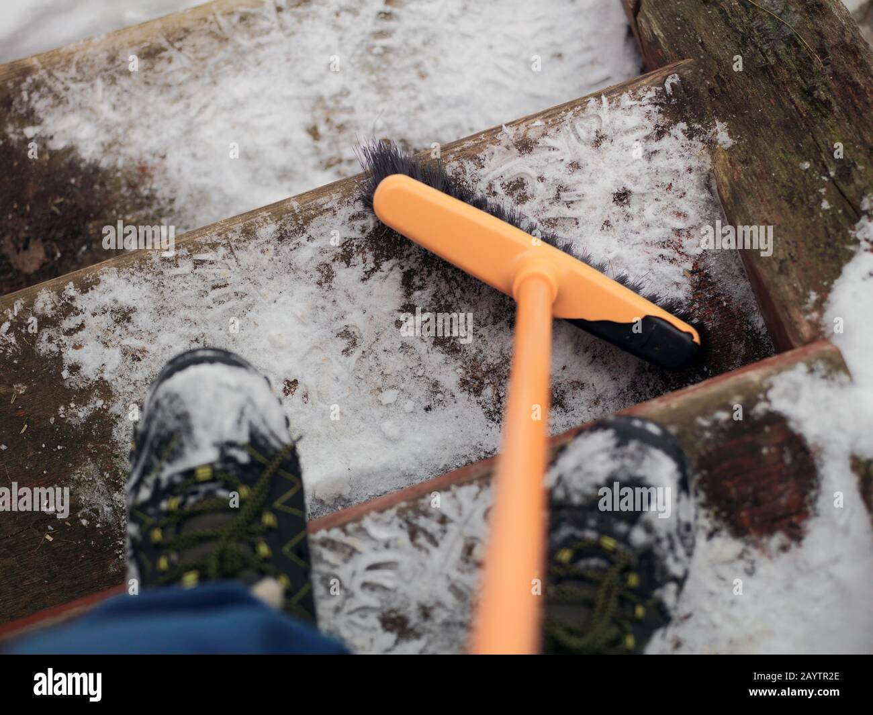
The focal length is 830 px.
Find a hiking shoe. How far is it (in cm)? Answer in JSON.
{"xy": [217, 485], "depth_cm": 48.0}
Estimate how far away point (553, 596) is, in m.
0.46
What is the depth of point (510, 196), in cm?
55.7
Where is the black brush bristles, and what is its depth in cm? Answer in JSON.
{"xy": [439, 180], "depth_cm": 54.3}
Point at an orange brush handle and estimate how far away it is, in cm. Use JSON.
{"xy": [520, 487], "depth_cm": 41.2}
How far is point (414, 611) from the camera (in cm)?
47.9
